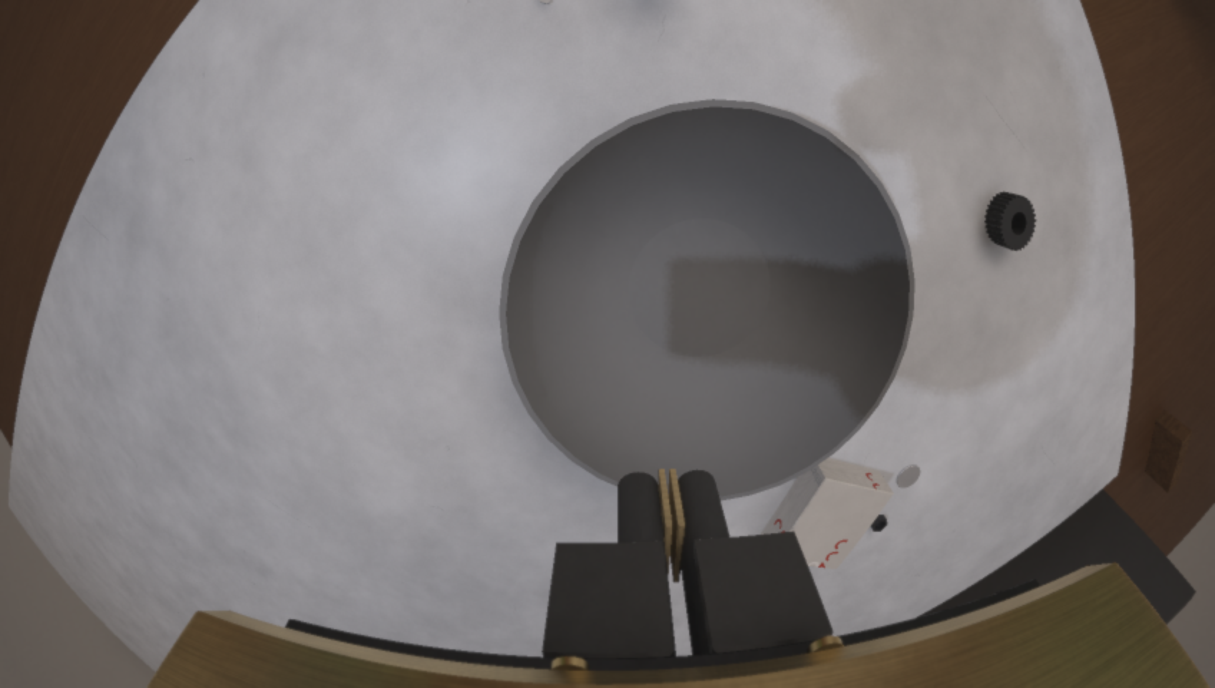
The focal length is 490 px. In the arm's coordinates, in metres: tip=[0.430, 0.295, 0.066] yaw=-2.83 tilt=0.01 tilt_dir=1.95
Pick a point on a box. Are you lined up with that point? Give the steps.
Box: at (831, 510)
Spot straight below the gripper: (636, 290)
Gap right in the picture ≈ 0.131 m
Gap up in the picture ≈ -0.145 m
Picture right, in the arm's axes = (cos(yaw), sin(yaw)) = (cos(-2.83), sin(-2.83)) = (-0.952, -0.307)
Picture up, in the arm's axes = (-sin(yaw), cos(yaw)) = (0.307, -0.952)
Move = gap right × picture right + gap up × picture up = 0.131 × (-0.952, -0.307) + (-0.145) × (0.307, -0.952) = (-0.169, 0.098) m
Target = tip + move = (0.430, 0.295) + (-0.169, 0.098) = (0.261, 0.393) m
Distance to move = √((-0.169)² + 0.098²) = 0.195 m
Lined up (within 0.02 m)? 0.195 ≥ 0.02, so no
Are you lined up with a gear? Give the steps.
Gear: at (1002, 221)
Spot straight below the gripper: (636, 290)
Gap right in the picture ≈ 0.226 m
Gap up in the picture ≈ 0.050 m
Picture right, in the arm's axes = (cos(yaw), sin(yaw)) = (cos(-2.83), sin(-2.83)) = (-0.952, -0.307)
Picture up, in the arm's axes = (-sin(yaw), cos(yaw)) = (0.307, -0.952)
Move = gap right × picture right + gap up × picture up = 0.226 × (-0.952, -0.307) + 0.050 × (0.307, -0.952) = (-0.200, -0.117) m
Target = tip + move = (0.430, 0.295) + (-0.200, -0.117) = (0.230, 0.178) m
Distance to move = √((-0.200)² + (-0.117)²) = 0.232 m
Lined up (within 0.02 m)? 0.232 ≥ 0.02, so no
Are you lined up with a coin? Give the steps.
Coin: at (907, 476)
Spot straight below the gripper: (636, 290)
Gap right in the picture ≈ 0.208 m
Gap up in the picture ≈ -0.146 m
Picture right, in the arm's axes = (cos(yaw), sin(yaw)) = (cos(-2.83), sin(-2.83)) = (-0.952, -0.307)
Picture up, in the arm's axes = (-sin(yaw), cos(yaw)) = (0.307, -0.952)
Move = gap right × picture right + gap up × picture up = 0.208 × (-0.952, -0.307) + (-0.146) × (0.307, -0.952) = (-0.243, 0.075) m
Target = tip + move = (0.430, 0.295) + (-0.243, 0.075) = (0.187, 0.370) m
Distance to move = √((-0.243)² + 0.075²) = 0.254 m
Lined up (within 0.02 m)? 0.254 ≥ 0.02, so no
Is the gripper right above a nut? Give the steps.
Nut: at (879, 523)
Spot straight below the gripper: (636, 290)
Gap right in the picture ≈ 0.197 m
Gap up in the picture ≈ -0.194 m
Picture right, in the arm's axes = (cos(yaw), sin(yaw)) = (cos(-2.83), sin(-2.83)) = (-0.952, -0.307)
Picture up, in the arm's axes = (-sin(yaw), cos(yaw)) = (0.307, -0.952)
Move = gap right × picture right + gap up × picture up = 0.197 × (-0.952, -0.307) + (-0.194) × (0.307, -0.952) = (-0.247, 0.124) m
Target = tip + move = (0.430, 0.295) + (-0.247, 0.124) = (0.183, 0.419) m
Distance to move = √((-0.247)² + 0.124²) = 0.276 m
Lined up (within 0.02 m)? 0.276 ≥ 0.02, so no
